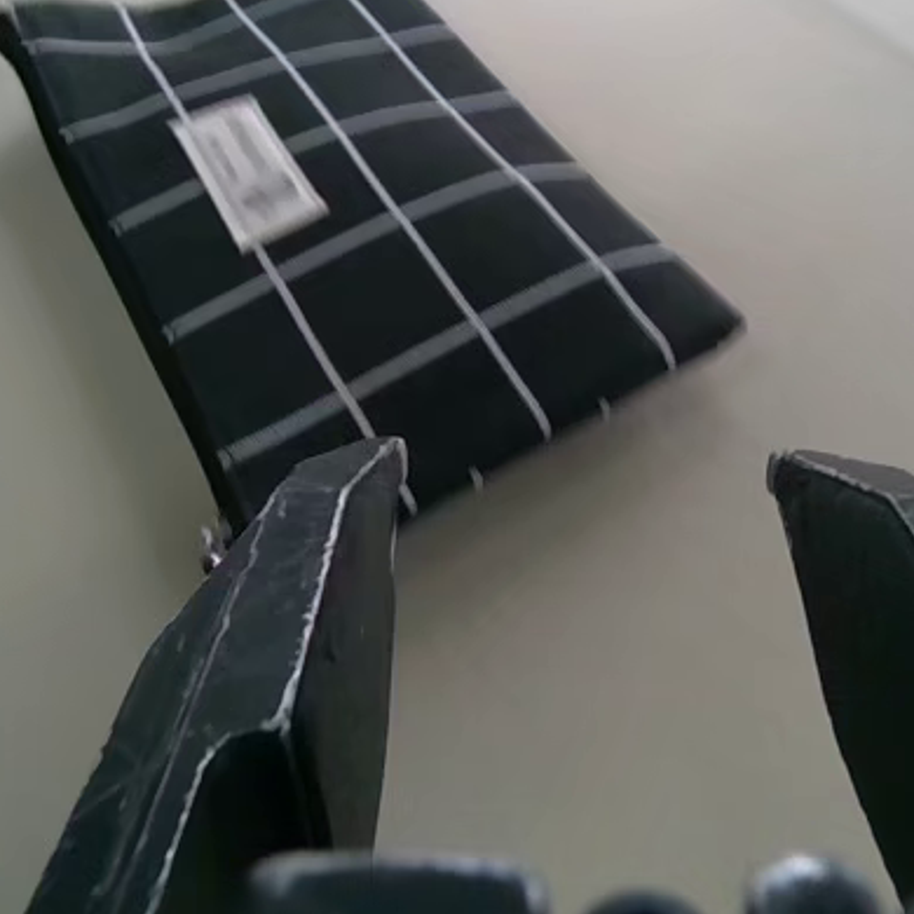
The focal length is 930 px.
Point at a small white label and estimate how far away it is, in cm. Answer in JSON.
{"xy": [261, 193], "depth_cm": 22.8}
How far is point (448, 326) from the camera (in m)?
0.204
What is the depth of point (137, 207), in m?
0.226
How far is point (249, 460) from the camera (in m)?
0.188
